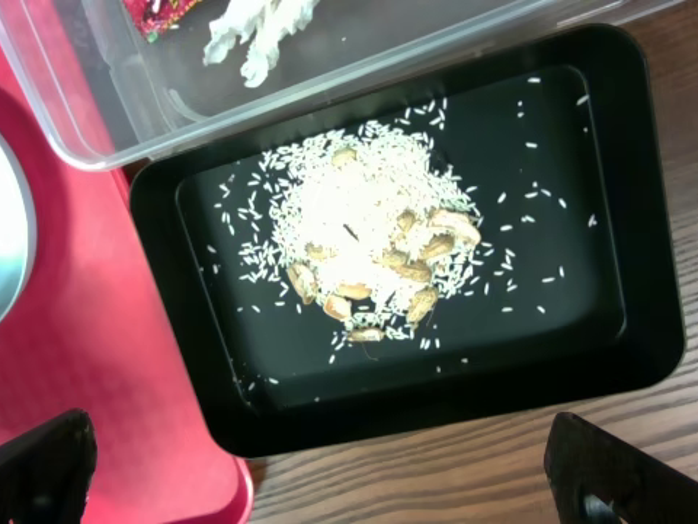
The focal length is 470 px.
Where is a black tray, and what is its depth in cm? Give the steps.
Pixel: (601, 348)
Endpoints: (177, 338), (662, 192)
Span in pixels = √((662 - 177)² + (338 - 192)²) = 506 px
Real span ≈ 27.1 cm
Distance = focal length · real span / span in pixels = 470 · 27.1 / 506 = 25.2 cm
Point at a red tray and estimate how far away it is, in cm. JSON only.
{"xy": [80, 351], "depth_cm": 33.1}
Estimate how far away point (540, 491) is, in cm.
30.7
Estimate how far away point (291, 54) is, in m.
0.266
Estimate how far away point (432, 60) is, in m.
0.251
